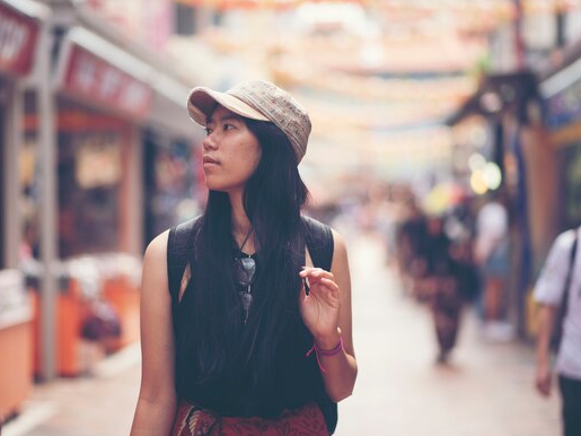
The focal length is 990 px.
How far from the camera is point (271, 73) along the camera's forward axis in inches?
837

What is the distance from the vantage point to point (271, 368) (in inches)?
104

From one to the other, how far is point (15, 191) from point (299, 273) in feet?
23.1

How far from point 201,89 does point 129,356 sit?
9.62m

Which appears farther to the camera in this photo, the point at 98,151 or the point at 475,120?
the point at 475,120

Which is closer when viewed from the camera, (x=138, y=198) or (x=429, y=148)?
(x=138, y=198)

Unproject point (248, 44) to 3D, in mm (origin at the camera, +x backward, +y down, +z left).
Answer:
(-18431, -3241, 781)

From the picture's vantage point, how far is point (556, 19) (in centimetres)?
1581

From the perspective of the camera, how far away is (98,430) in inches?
309

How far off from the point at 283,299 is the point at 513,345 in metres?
11.0

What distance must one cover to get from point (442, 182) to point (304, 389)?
32.3m

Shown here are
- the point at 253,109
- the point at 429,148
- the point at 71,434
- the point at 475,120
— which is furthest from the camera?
the point at 429,148

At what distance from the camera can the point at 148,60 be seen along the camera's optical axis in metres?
13.6

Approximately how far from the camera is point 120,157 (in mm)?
13732

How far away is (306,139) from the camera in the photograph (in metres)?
2.91

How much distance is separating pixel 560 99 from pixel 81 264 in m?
5.98

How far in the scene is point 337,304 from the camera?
2.66 m

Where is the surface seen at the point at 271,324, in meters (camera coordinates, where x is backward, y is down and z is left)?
(-2.66, 0.29, 0.05)

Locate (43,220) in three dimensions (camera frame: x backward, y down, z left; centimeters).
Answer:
(-987, 3, 248)

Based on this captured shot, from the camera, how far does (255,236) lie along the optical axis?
2.76m

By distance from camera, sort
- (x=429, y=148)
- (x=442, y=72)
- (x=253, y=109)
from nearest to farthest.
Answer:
(x=253, y=109), (x=429, y=148), (x=442, y=72)

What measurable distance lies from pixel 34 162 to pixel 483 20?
23.4 feet

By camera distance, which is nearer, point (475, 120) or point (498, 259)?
point (498, 259)
